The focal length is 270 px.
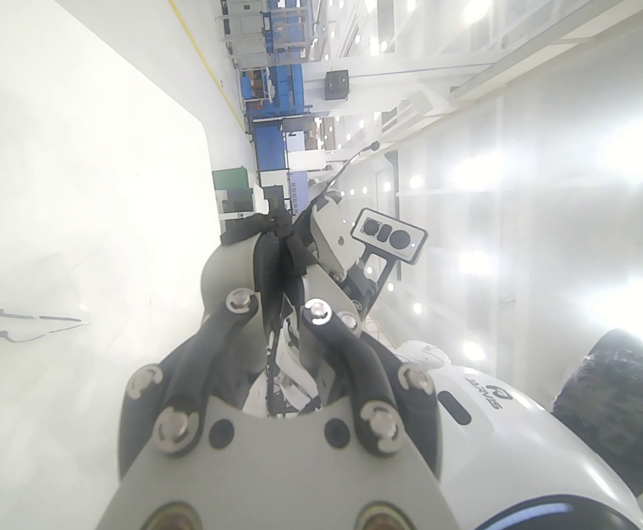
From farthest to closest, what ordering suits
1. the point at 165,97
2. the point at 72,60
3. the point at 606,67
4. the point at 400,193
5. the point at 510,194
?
the point at 400,193 > the point at 510,194 > the point at 606,67 > the point at 165,97 > the point at 72,60

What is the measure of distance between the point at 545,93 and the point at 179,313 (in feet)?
16.908

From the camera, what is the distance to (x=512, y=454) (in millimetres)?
421

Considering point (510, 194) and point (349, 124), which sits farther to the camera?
point (349, 124)

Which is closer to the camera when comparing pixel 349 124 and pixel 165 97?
pixel 165 97

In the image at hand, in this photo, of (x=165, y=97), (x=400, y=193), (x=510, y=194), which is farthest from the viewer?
(x=400, y=193)

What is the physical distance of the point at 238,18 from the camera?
389.6 centimetres

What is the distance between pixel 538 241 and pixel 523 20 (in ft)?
9.556

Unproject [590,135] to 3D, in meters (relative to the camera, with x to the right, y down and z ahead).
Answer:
(3.099, -1.549, 3.478)

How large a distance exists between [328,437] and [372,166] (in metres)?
7.301

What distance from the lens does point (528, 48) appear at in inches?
141.36

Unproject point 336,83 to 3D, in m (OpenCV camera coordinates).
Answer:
(0.253, -3.422, 4.820)

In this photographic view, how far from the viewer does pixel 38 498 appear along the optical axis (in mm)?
216

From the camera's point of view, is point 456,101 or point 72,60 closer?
point 72,60

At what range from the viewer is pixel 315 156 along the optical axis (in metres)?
6.228

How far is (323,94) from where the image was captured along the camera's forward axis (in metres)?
4.984

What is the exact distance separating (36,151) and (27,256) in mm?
104

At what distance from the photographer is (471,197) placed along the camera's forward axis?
4779 mm

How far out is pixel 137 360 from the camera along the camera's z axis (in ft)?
1.209

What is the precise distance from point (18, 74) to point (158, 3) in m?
2.784

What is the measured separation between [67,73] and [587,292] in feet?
16.126

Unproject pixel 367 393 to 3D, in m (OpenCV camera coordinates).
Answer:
(0.010, 0.032, 0.072)

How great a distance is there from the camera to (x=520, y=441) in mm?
434
